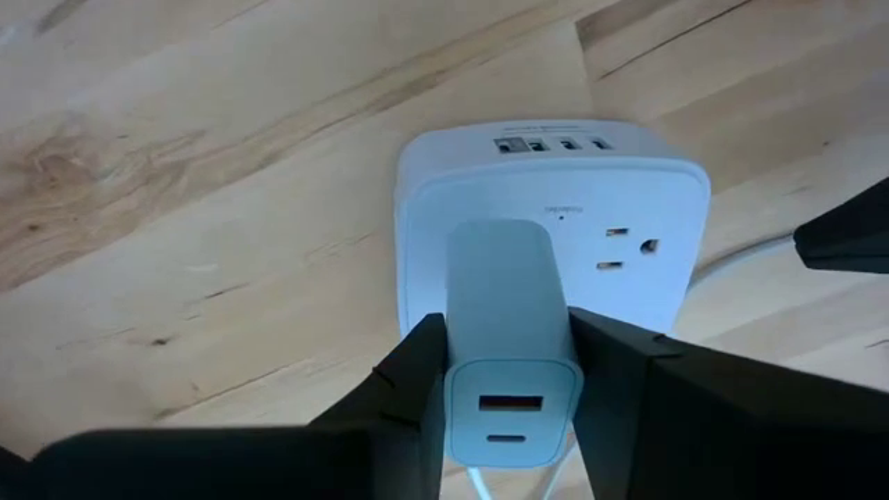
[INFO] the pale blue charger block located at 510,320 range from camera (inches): 3.5
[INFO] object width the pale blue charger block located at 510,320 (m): 0.024
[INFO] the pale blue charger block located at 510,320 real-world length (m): 0.058
